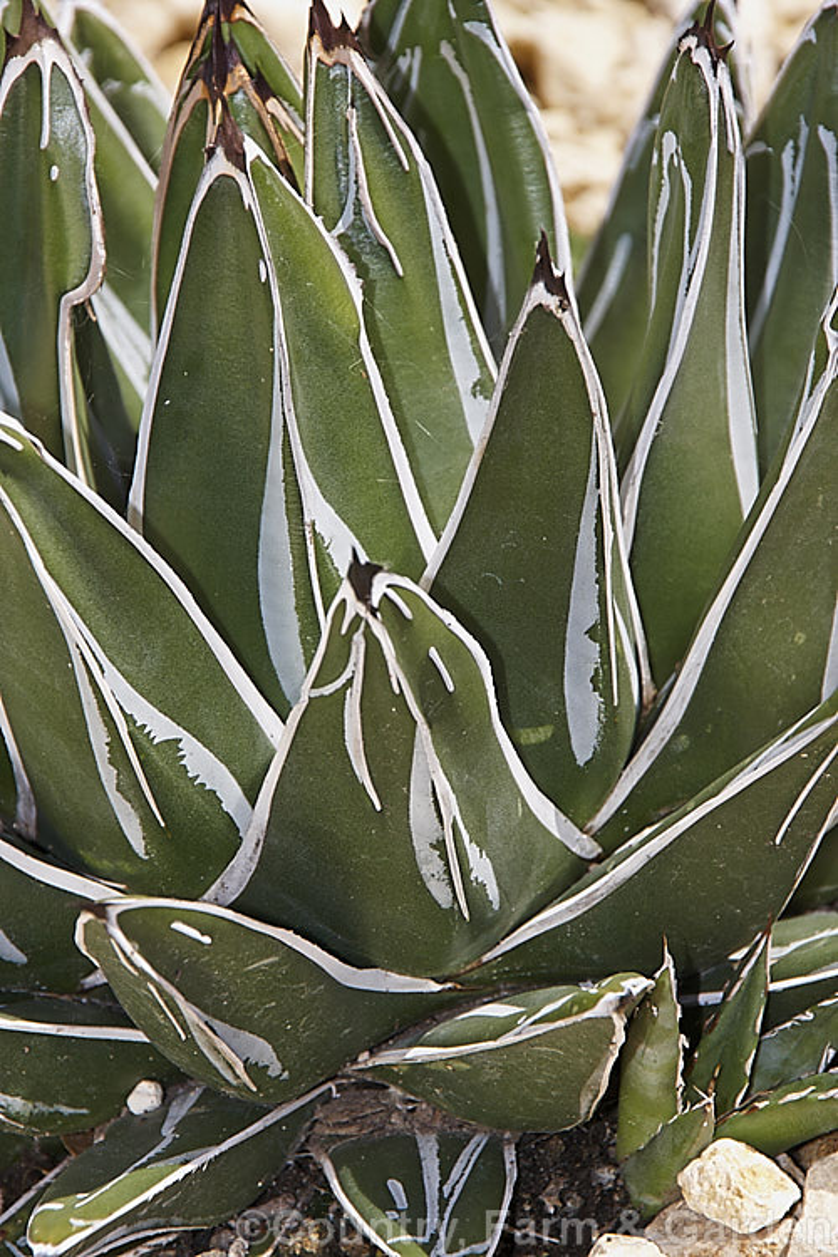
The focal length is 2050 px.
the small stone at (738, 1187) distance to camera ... 426 millimetres.
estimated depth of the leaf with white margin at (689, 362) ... 475 millimetres.
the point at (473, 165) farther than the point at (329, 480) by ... 87 millimetres.
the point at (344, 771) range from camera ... 402 millimetres.
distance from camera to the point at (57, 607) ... 420 millimetres.
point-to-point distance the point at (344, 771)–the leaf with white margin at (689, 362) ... 139 millimetres.
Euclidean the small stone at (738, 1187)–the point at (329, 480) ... 173 millimetres.
